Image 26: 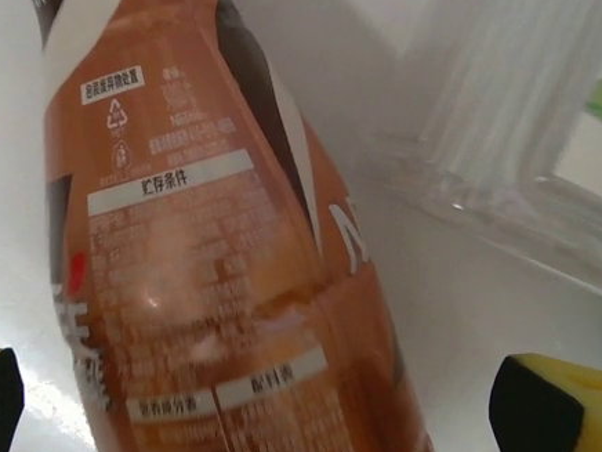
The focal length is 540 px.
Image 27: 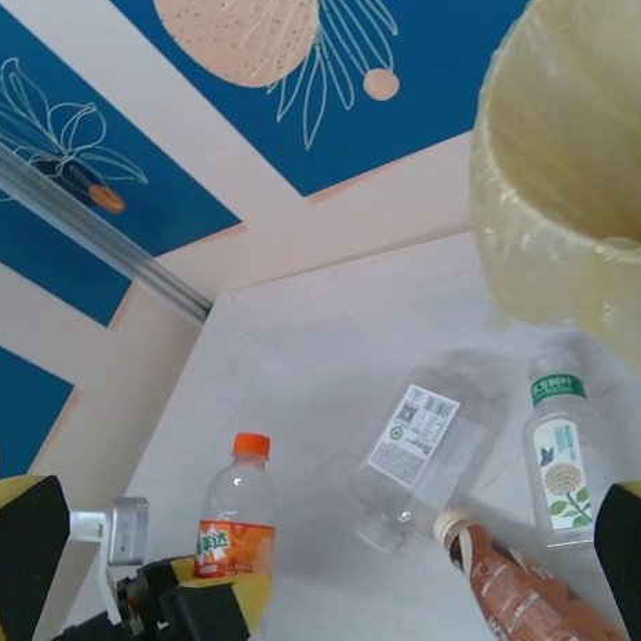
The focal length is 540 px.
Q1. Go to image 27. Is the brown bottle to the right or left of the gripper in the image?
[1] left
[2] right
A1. [2]

